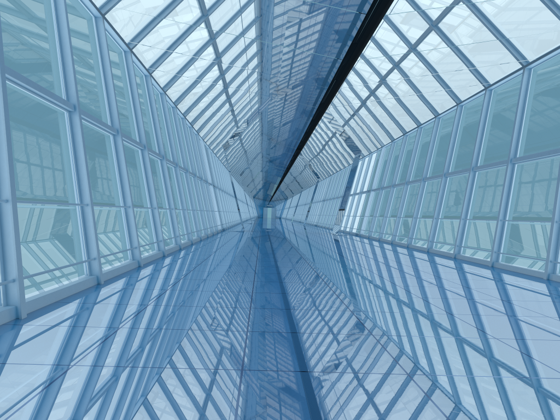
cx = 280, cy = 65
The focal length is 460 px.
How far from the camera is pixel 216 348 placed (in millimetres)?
3215

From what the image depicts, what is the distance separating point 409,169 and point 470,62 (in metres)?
9.43

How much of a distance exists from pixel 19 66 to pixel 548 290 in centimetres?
3844

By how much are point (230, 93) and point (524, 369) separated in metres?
10.3

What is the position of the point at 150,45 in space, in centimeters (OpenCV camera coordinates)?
(-286, -44, 1020)

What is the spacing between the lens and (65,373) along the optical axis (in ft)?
8.66

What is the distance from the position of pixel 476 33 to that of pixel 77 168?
21.5ft

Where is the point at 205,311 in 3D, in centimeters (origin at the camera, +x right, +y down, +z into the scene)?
(-70, 234, 440)

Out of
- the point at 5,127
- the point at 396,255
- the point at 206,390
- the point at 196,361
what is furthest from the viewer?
the point at 396,255

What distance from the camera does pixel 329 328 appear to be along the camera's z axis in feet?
12.8

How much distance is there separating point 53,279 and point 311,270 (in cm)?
2367

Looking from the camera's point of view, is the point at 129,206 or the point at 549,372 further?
the point at 129,206

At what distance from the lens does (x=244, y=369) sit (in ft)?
9.21

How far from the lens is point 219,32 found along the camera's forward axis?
8.38 metres

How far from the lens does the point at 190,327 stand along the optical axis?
3761 millimetres

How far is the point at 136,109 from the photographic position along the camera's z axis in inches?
414

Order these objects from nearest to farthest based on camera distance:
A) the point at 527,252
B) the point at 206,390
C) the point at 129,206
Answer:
the point at 206,390 → the point at 129,206 → the point at 527,252

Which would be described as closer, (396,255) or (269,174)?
(396,255)

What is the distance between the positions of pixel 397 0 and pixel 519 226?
103 feet

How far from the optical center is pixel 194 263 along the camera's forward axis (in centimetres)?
835

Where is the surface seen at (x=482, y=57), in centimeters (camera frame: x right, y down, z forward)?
(417, -18, 953)

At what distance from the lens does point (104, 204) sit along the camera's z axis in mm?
23225

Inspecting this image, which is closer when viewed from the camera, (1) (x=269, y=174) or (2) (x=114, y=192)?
(2) (x=114, y=192)
